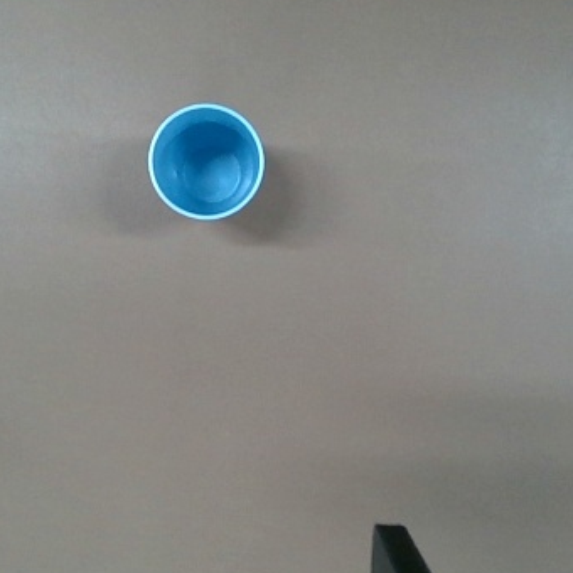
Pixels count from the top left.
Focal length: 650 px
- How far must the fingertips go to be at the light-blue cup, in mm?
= 422
